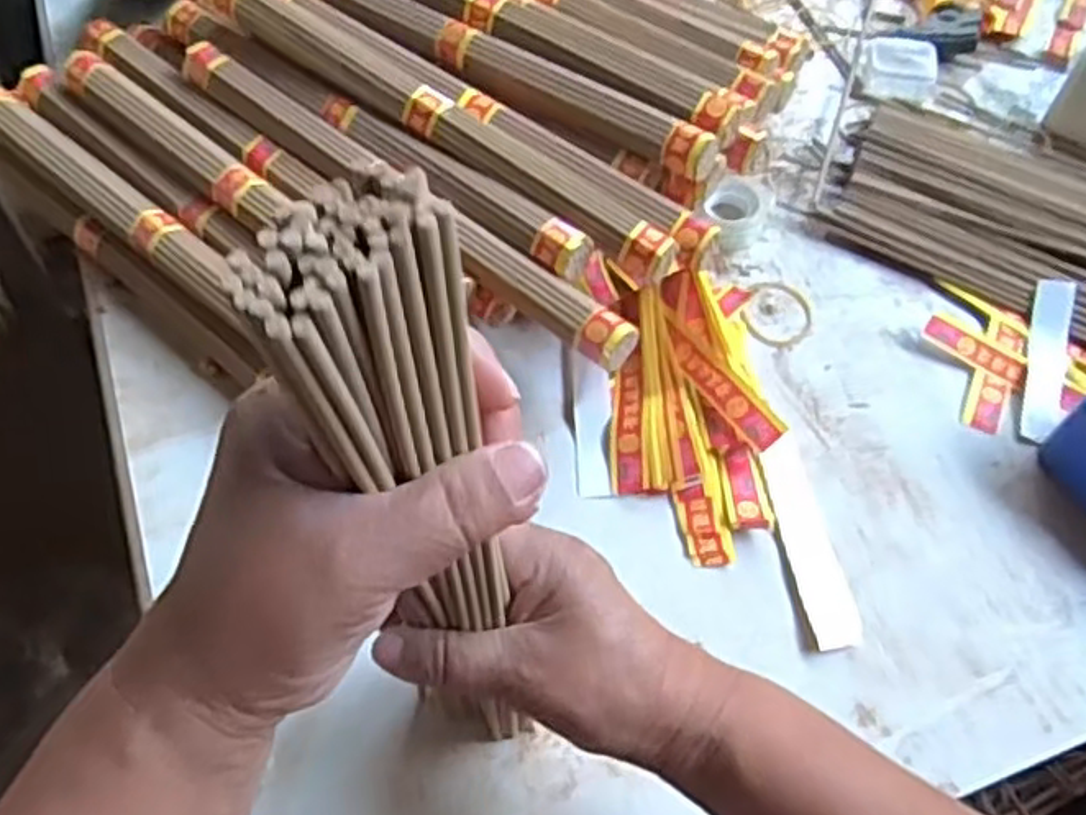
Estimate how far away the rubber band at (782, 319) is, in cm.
58.1
